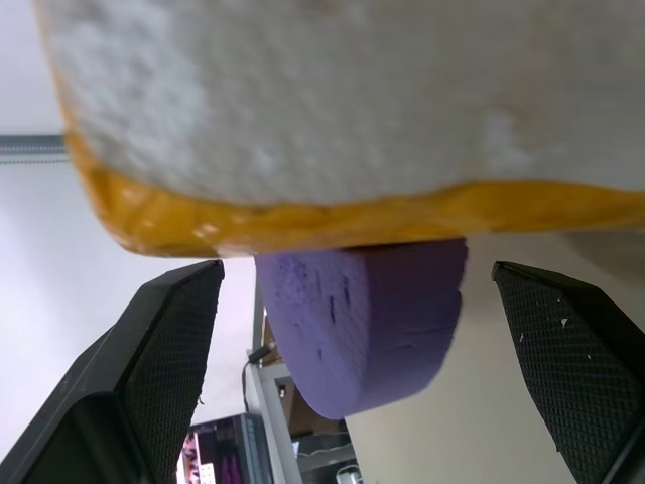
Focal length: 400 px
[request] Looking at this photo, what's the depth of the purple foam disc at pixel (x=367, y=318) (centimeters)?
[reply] 8.0
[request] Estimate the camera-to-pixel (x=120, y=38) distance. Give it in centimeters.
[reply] 4.7
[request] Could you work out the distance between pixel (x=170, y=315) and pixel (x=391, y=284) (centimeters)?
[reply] 4.2
